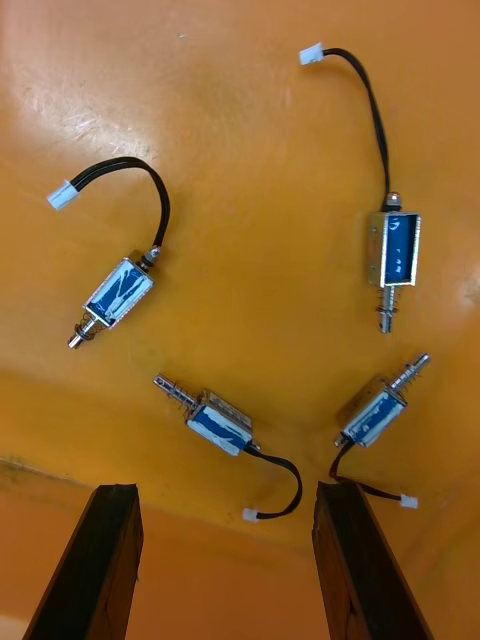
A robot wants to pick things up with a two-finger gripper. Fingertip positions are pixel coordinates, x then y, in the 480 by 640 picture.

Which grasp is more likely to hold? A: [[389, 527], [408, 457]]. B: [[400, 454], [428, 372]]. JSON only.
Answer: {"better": "A", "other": "misses"}

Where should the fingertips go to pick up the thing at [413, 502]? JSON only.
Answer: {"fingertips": [[390, 528], [412, 456]]}

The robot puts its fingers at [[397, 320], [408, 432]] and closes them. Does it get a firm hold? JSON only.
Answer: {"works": false, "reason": "blocked"}

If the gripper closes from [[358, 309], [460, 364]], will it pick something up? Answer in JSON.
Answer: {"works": false, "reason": "blocked"}

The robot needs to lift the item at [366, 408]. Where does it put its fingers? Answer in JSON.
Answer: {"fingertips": [[325, 397], [396, 427]]}

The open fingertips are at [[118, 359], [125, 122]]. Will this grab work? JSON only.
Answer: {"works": true}

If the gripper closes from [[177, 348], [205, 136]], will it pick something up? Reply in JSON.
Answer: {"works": false, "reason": "misses"}

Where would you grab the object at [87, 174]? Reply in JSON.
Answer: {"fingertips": [[81, 253], [184, 281]]}

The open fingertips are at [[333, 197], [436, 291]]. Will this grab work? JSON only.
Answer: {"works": true}

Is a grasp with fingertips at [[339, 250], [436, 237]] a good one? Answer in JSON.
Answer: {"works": true}

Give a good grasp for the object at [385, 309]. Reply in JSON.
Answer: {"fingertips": [[342, 263], [428, 262]]}

